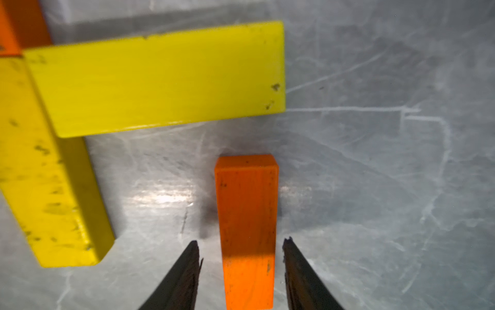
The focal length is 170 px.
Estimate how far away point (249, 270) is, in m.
0.094
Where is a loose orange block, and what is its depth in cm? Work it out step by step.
Position in the image: (246, 209)
Opposite edges: (219, 232), (276, 232)
Size in the image = 276 − 219 = 57 px
Physical size ≈ 2.8 cm
Depth = focal length × physical size / size in the image = 170 × 2.8 / 57 = 8.4 cm
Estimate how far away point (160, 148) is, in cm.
8.7
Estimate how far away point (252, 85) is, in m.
0.065
